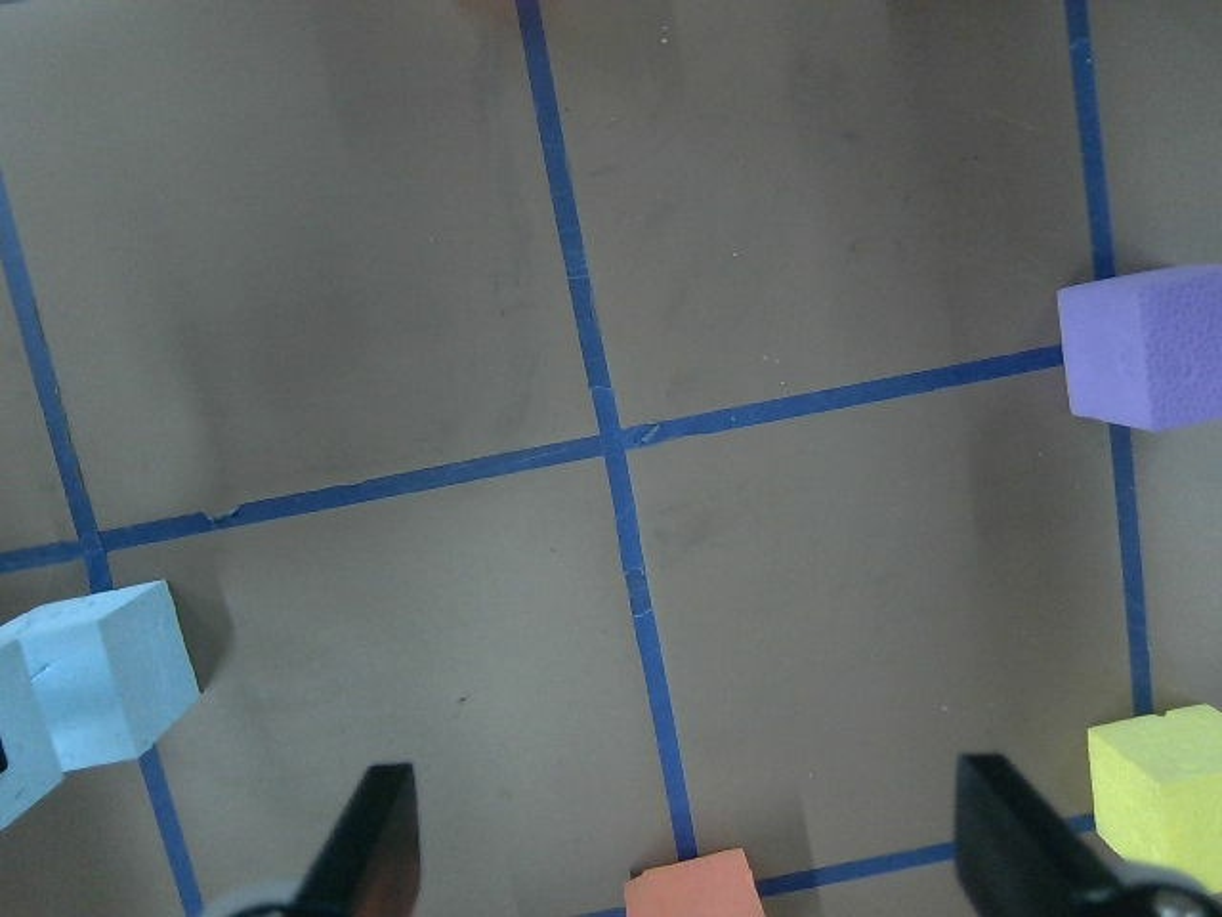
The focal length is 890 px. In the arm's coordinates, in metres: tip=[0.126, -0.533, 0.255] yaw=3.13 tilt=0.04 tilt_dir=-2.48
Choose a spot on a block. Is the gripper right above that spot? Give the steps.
Block: at (1138, 333)
Spot straight below the gripper: (623, 535)
Error right in the picture ~ 0.204 m
Error up in the picture ~ 0.086 m
Picture right, in the arm's axes = (cos(yaw), sin(yaw)) = (cos(3.13), sin(3.13)) = (-1.000, 0.012)
Picture up, in the arm's axes = (-sin(yaw), cos(yaw)) = (-0.012, -1.000)
Move = error right * picture right + error up * picture up = 0.204 * (-1.000, 0.012) + 0.086 * (-0.012, -1.000) = (-0.205, -0.084) m
New position = tip + move = (0.126, -0.533) + (-0.205, -0.084) = (-0.079, -0.617) m
Distance to move = sqrt((-0.205)**2 + (-0.084)**2) = 0.222 m
Lined up (within 0.02 m)? 0.222 >= 0.02, so no
